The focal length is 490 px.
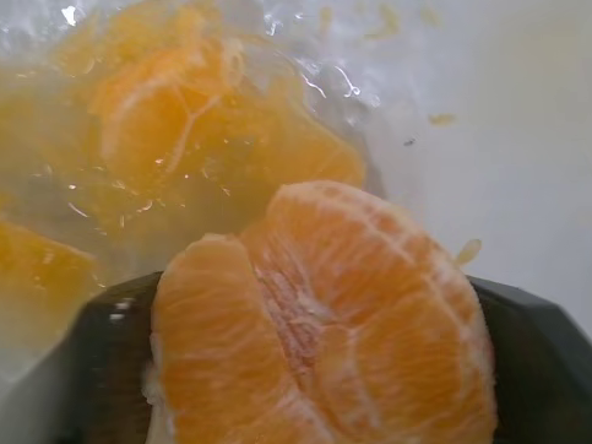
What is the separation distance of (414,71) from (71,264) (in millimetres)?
97

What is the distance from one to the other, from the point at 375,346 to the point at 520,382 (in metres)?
0.021

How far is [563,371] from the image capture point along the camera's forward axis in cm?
6.5

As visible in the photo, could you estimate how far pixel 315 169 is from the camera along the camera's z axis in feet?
0.347

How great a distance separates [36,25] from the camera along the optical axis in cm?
10.2

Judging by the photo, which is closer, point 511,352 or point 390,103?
point 511,352

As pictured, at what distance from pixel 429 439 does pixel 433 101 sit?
0.291ft

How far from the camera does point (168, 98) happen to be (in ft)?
0.317

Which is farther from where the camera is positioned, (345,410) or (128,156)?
(128,156)

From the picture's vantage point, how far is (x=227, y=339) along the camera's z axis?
79 millimetres

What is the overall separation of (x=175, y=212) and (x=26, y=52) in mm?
47

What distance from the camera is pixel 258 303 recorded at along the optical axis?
0.081 metres

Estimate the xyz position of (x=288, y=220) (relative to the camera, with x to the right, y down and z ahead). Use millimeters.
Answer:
(-1, 0, 86)

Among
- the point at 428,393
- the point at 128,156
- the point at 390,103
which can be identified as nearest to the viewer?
the point at 428,393

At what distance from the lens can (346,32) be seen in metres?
0.127

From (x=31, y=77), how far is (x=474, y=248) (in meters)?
0.113

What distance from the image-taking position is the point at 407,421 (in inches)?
2.85

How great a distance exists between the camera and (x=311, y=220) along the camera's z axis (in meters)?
0.084

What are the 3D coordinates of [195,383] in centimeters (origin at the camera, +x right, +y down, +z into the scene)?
(-1.6, 2.6, 7.7)

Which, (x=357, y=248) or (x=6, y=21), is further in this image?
(x=6, y=21)

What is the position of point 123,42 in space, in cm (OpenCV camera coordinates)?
(-3.7, -3.8, 10.3)

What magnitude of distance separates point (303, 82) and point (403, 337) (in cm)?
7.2

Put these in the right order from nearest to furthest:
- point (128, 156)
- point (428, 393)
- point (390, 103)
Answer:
point (428, 393) < point (128, 156) < point (390, 103)
